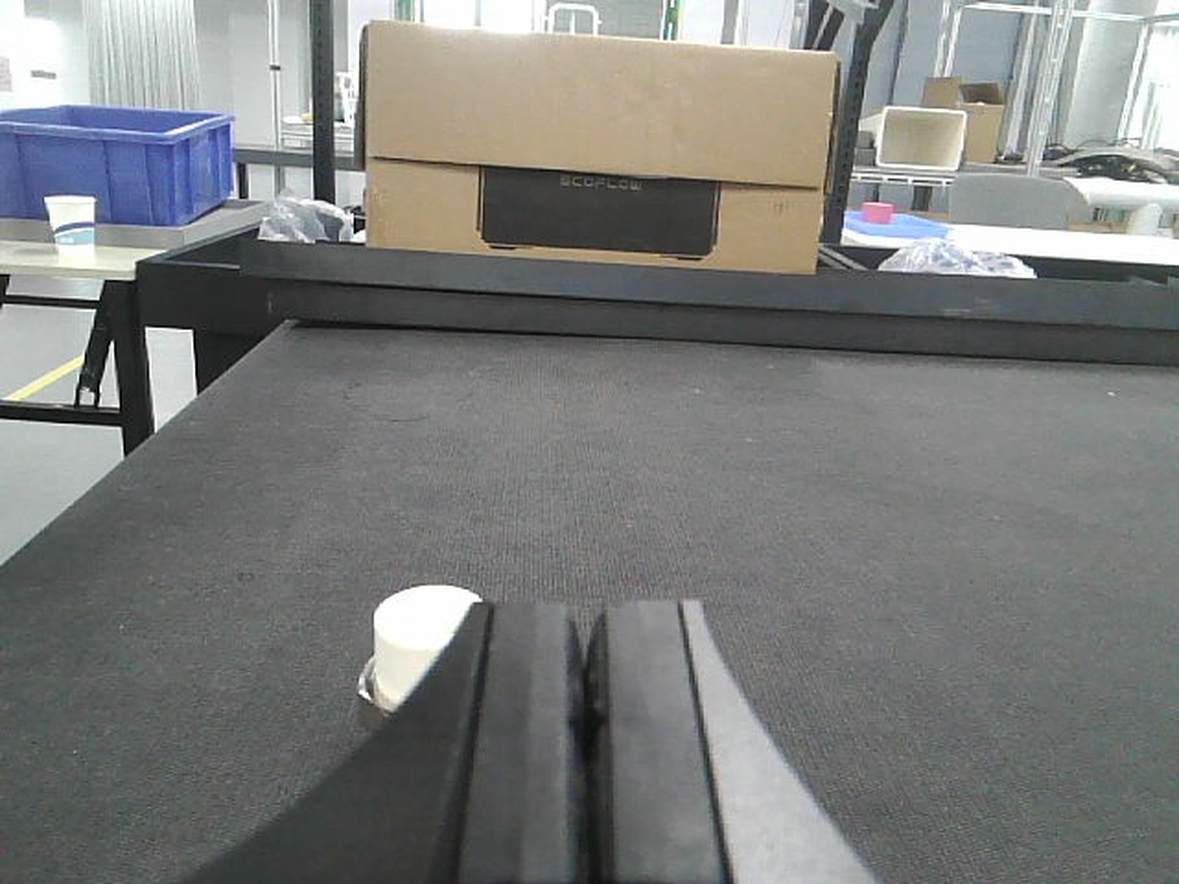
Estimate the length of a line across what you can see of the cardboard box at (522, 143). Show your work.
Real span: about 45.6 cm
Edge pixels: (359, 132), (826, 165)
Span in the image = sqrt((826 - 359)^2 + (165 - 132)^2) = 468 px
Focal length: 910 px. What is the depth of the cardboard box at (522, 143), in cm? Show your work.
Depth = focal length * real span / span in the image = 910 * 45.6 / 468 = 88.7 cm
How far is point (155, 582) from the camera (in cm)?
43.0
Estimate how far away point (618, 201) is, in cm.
87.2
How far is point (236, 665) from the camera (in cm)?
36.9
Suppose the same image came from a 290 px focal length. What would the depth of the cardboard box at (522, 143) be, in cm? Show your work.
Depth = focal length * real span / span in the image = 290 * 45.6 / 468 = 28.3 cm
